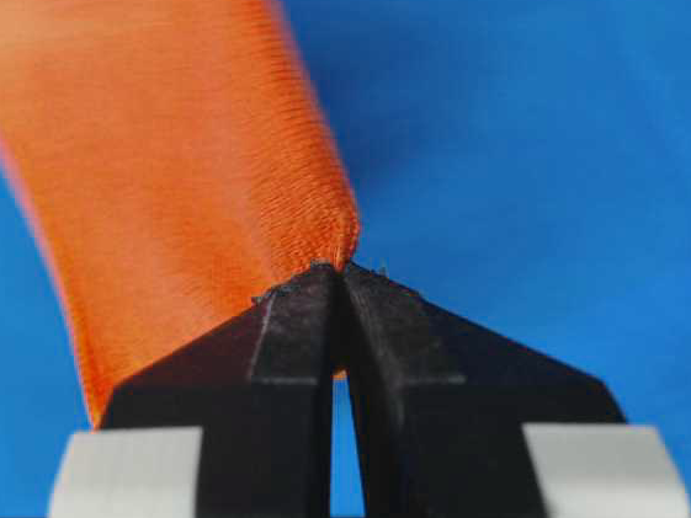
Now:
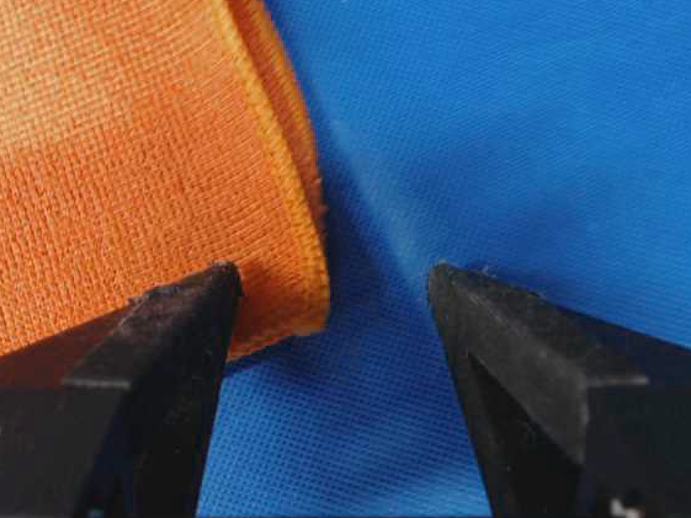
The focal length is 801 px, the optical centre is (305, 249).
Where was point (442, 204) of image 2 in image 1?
out of view
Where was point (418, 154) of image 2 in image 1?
out of view
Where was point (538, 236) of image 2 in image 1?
out of view
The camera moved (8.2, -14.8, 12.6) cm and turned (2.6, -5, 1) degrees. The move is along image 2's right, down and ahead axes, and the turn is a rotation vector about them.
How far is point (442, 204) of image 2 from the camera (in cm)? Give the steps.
Match in image 1: out of view, so can't triangulate
Depth ≈ 18.5 cm
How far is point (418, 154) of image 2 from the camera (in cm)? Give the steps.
Match in image 1: out of view, so can't triangulate
Depth ≈ 18.7 cm
